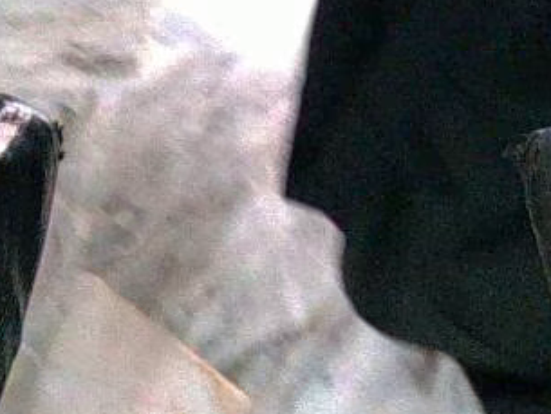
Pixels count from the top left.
Estimate the camera's range to the surface at 306,308. Give it in centimeters.
101.6
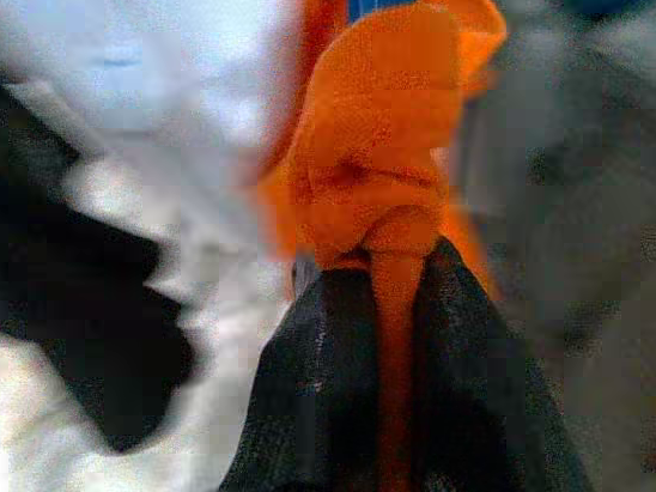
Estimate the camera's range to the surface at 455,319. Give it in centimeters.
6.4
